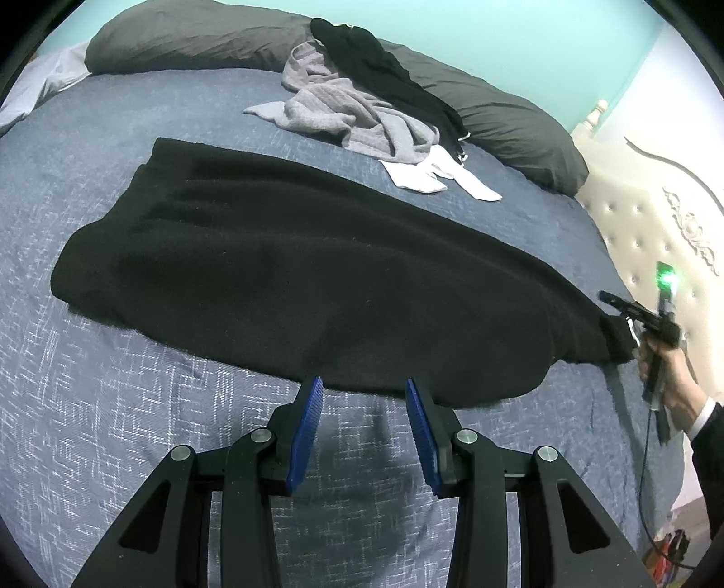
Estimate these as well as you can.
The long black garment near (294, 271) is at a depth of 16 centimetres.
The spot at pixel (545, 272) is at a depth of 33 centimetres.
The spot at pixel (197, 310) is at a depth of 14 centimetres.
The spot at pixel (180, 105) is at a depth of 30 centimetres.
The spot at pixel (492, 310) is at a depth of 22 centimetres.
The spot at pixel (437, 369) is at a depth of 18 centimetres.
